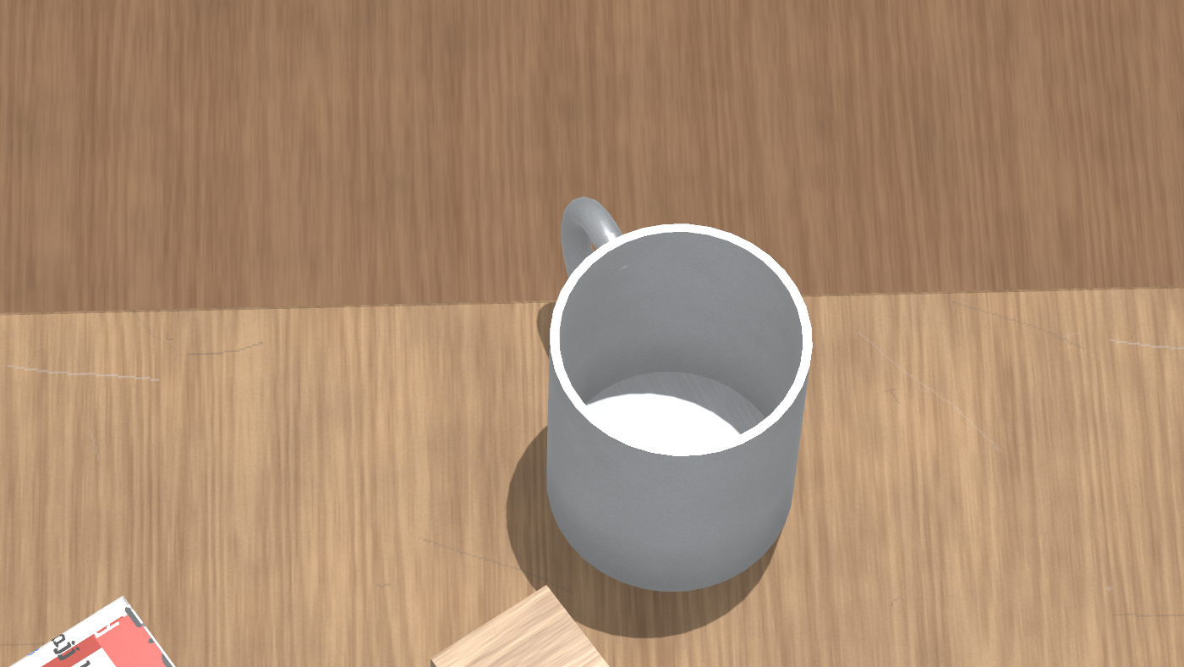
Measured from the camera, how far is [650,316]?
1.571m

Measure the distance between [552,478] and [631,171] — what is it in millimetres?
1014

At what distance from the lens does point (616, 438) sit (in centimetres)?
148.6

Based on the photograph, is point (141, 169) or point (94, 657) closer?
point (94, 657)

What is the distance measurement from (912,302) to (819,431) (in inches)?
2.38

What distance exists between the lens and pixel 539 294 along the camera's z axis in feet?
8.308

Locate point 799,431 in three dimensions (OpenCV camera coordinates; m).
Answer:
(0.068, 0.032, 1.535)

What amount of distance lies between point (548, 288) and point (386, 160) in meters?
0.119

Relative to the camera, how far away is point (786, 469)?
154.0 centimetres

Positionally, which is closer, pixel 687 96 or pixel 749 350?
pixel 749 350

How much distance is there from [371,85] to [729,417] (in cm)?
101.9

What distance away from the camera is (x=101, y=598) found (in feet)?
5.147

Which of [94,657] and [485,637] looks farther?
[485,637]

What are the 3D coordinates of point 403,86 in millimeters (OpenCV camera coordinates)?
(-104, -136, 2592)

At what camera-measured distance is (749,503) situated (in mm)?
1531

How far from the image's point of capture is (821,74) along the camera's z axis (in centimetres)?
260.1

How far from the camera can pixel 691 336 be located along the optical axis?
62.38 inches

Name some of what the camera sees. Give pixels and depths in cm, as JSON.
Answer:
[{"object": "mug", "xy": [672, 379], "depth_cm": 160.7}]
